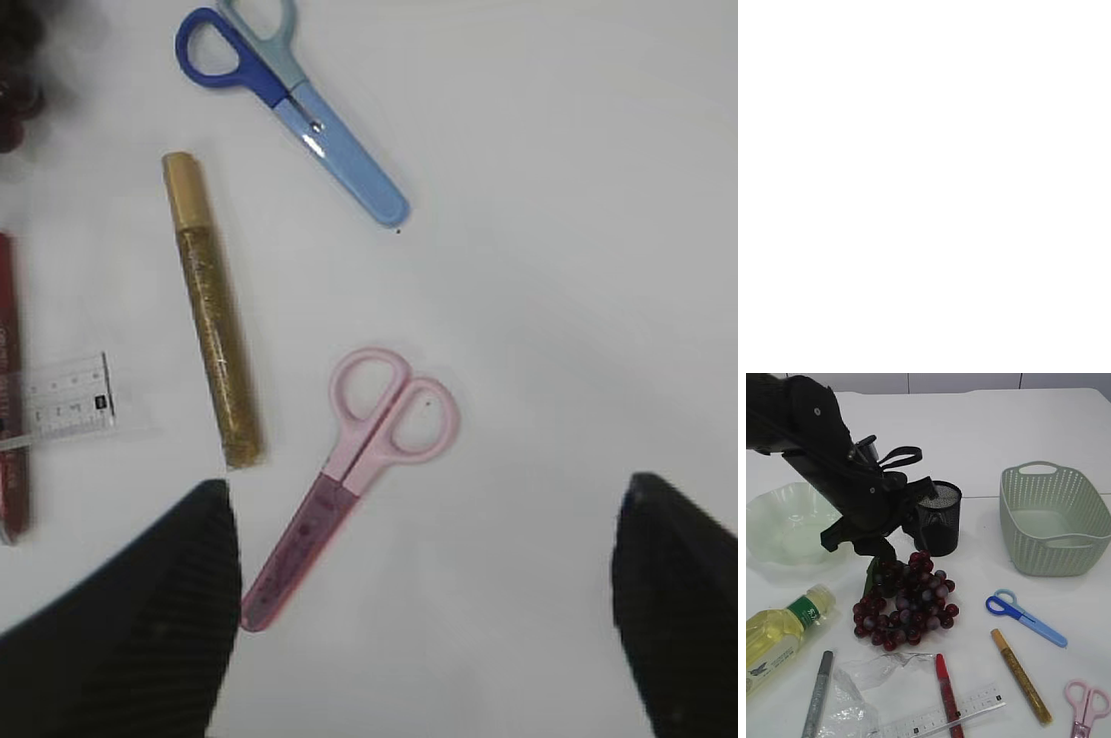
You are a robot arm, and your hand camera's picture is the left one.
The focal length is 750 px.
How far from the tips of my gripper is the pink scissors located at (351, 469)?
Around 18.0 cm, I'd say.
